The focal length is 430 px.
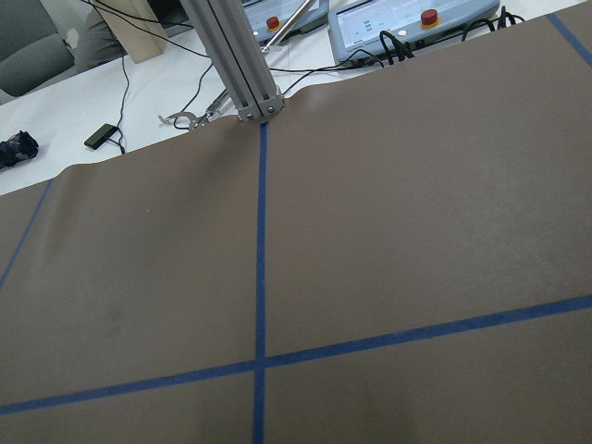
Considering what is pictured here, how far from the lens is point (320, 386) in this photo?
1.175 ft

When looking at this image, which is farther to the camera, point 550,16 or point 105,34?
point 105,34

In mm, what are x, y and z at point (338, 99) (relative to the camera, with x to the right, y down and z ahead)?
(58, -169, 596)

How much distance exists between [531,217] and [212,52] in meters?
0.42

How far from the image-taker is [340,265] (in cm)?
42.5

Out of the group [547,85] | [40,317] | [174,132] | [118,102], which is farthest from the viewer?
[118,102]

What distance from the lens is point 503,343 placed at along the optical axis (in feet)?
1.08

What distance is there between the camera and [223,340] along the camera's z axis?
418 mm

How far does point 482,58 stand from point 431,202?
0.24 m

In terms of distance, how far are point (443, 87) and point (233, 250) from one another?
33.0 centimetres

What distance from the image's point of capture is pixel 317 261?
0.44 metres

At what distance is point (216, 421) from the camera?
37.0 centimetres

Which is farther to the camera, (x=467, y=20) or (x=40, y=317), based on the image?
(x=467, y=20)

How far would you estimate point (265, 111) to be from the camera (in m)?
0.62

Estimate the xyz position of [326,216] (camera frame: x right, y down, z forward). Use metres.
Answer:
(0.033, -0.004, 0.471)

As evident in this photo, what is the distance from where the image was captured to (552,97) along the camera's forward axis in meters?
0.47

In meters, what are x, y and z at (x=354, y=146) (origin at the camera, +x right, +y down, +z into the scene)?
(0.072, -0.091, 0.524)

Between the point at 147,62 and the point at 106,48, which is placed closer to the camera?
the point at 147,62

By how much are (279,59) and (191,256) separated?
23.55 inches

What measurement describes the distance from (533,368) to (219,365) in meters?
0.26

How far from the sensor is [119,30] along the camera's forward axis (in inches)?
44.55

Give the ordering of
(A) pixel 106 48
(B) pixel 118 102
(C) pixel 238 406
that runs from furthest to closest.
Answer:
(A) pixel 106 48 → (B) pixel 118 102 → (C) pixel 238 406

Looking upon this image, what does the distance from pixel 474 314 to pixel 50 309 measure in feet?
1.60
